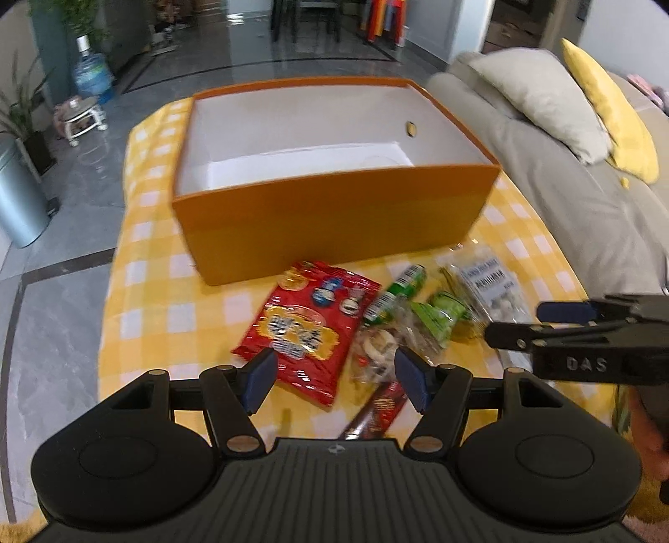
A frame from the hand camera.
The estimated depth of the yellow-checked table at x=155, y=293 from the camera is 27.8 cm.
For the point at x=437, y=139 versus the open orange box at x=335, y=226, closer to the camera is the open orange box at x=335, y=226.
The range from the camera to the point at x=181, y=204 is 20.1 cm.
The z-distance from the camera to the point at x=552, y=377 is 12.2 cm.
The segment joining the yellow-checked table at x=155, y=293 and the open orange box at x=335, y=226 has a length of 19.1 cm.
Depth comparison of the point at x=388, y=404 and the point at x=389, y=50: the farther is the point at x=389, y=50.
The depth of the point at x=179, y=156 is 23.3 cm.
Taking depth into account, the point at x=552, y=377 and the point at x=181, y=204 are 25.4 cm apart.
